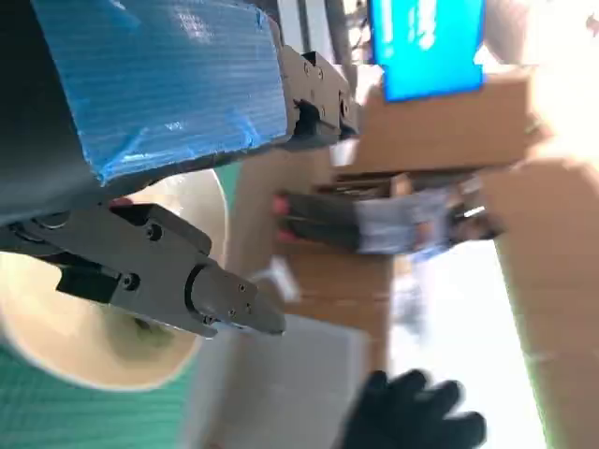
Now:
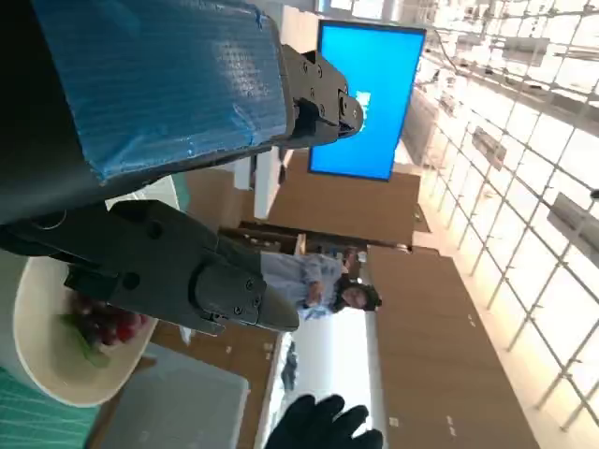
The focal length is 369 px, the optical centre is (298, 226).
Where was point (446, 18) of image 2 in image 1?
out of view
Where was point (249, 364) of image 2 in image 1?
[363, 315]
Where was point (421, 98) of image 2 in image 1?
out of view
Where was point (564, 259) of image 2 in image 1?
out of view
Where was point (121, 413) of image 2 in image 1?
[243, 374]
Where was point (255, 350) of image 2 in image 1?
[367, 300]
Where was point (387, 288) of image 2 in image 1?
[504, 215]
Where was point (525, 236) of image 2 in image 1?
out of view
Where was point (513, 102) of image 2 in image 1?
out of view
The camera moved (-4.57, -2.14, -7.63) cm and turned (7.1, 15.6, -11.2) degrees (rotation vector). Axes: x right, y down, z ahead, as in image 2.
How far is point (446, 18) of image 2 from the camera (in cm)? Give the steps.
Same point in image 1: out of view, so can't triangulate
Depth ≈ 443.3 cm
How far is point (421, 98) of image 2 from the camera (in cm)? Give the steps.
Same point in image 1: out of view, so can't triangulate
Depth ≈ 500.5 cm
